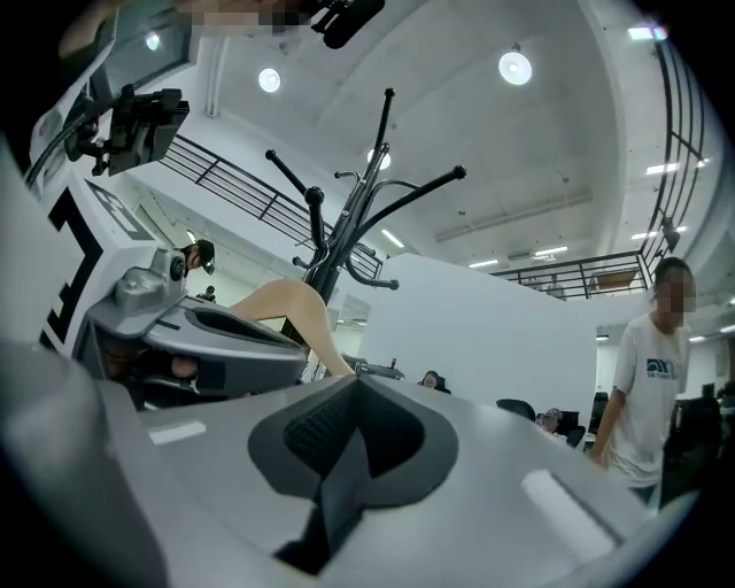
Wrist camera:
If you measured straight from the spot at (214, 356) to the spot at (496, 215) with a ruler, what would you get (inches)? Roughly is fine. about 230in
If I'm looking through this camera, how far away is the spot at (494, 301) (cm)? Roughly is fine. about 210cm
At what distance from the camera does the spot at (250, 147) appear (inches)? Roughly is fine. about 105in
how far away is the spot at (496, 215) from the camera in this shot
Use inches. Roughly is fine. about 157in
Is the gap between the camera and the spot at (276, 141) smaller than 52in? no
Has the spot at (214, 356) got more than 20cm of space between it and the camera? no
